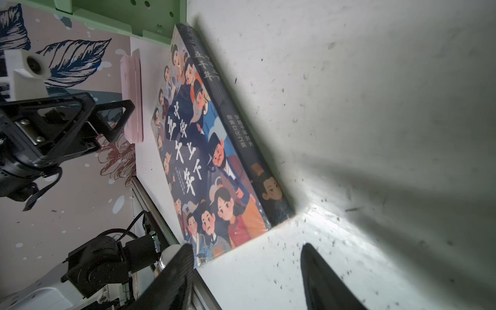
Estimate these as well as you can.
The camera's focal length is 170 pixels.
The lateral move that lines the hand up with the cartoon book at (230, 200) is 13 millimetres to the left.
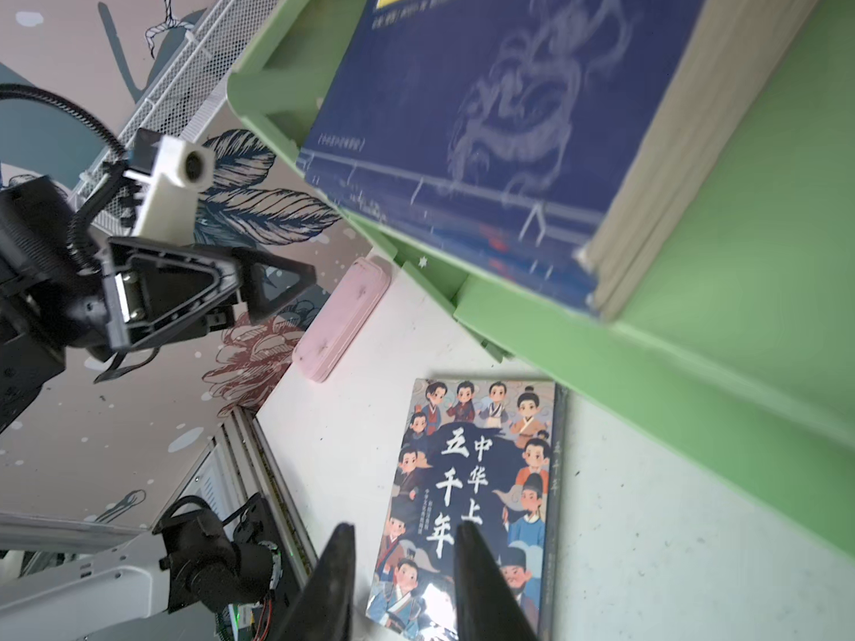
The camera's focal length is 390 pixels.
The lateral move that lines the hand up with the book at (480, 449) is 81 millimetres to the right.
